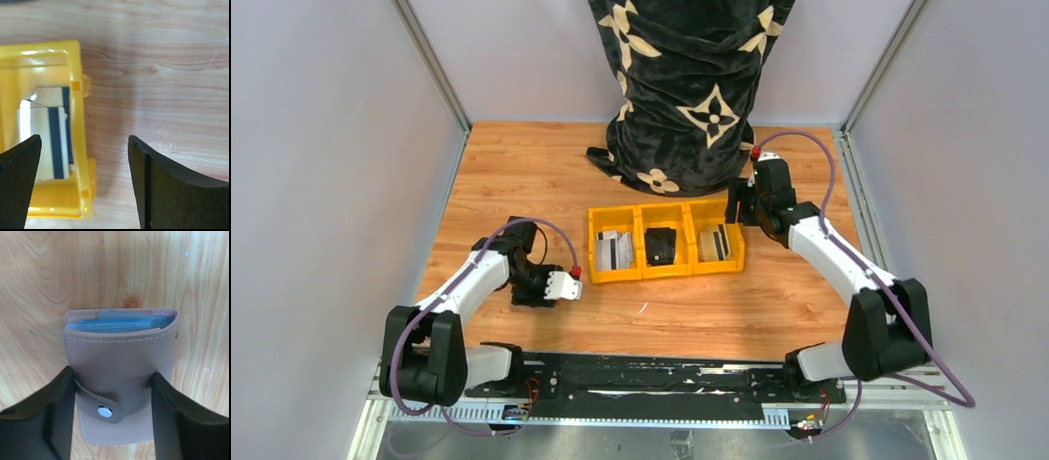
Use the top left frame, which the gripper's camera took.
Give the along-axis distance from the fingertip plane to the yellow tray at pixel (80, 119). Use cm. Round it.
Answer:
Around 2 cm.
